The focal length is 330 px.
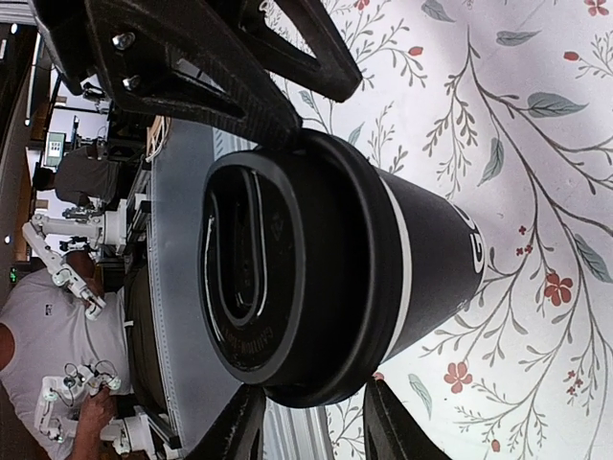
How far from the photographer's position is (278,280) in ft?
0.27

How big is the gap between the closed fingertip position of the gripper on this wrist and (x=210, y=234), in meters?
0.06

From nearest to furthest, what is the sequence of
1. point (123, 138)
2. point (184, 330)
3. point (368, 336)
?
point (368, 336)
point (184, 330)
point (123, 138)

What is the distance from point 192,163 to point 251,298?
17.43 inches

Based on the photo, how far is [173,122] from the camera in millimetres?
604

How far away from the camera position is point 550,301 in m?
0.12

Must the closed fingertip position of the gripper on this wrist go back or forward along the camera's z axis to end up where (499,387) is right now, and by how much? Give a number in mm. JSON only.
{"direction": "forward", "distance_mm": 43}

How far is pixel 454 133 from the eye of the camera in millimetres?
166

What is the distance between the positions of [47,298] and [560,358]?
1168 mm

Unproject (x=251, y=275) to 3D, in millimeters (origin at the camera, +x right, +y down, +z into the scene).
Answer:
(-17, 14, 95)

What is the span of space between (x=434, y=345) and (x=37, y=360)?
1.07 meters

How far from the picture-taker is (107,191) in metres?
2.29

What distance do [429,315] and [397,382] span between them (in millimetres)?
114

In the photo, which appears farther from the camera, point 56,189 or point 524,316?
point 56,189

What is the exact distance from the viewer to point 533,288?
13.0 cm

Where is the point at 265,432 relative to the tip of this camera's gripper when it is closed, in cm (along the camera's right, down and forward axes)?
(-4.6, 16.6, 20.7)

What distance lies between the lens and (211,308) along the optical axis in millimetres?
107

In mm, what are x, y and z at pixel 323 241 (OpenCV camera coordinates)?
(3, 3, 72)

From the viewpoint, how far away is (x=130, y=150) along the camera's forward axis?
9.795 ft

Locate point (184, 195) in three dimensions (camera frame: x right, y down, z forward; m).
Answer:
(-0.201, -0.053, 0.505)

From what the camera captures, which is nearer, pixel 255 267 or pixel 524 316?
pixel 255 267

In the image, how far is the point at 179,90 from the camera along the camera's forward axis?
0.340 feet

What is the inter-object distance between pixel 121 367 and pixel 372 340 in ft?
3.40

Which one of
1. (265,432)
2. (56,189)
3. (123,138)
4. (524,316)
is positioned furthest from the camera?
(123,138)

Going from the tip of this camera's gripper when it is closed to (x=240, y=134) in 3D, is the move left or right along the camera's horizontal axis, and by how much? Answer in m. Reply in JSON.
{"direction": "left", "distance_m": 0.023}

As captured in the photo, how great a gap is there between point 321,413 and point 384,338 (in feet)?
0.69

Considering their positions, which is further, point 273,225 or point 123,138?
point 123,138
